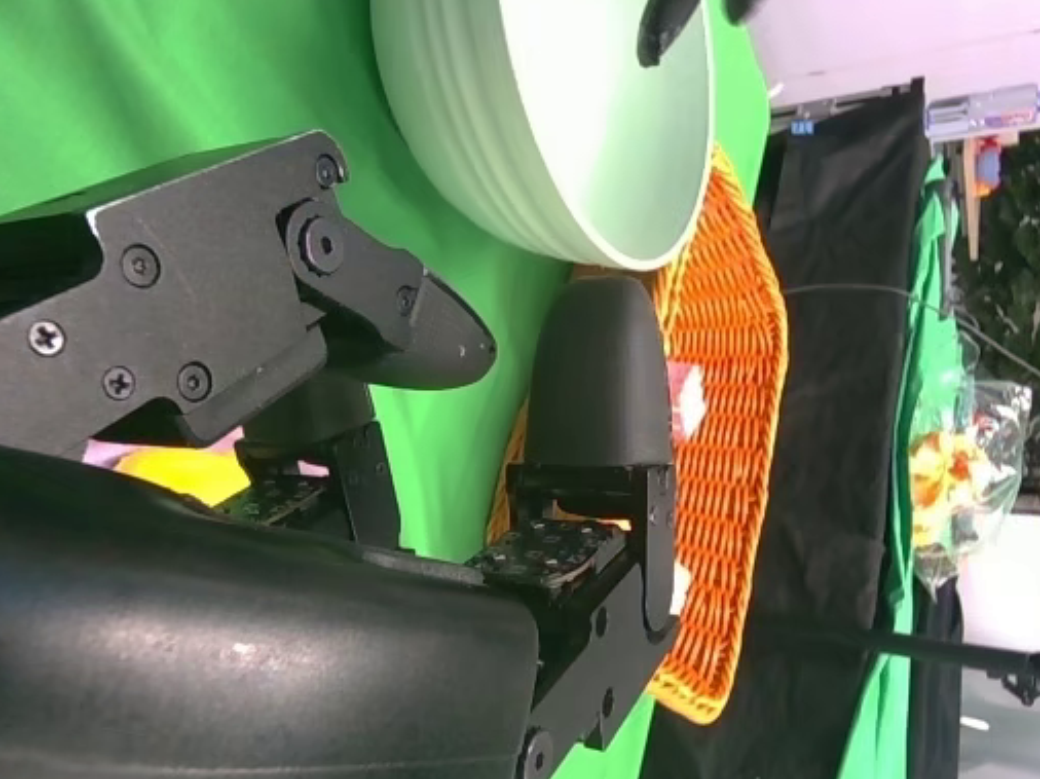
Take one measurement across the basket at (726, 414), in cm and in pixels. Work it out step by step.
True size ≈ 31.2 cm
Edges: (718, 146), (718, 718)
Apparent size = 718 - 146 = 572 px
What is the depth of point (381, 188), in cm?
32.4
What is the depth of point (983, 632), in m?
1.82
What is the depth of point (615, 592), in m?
0.14
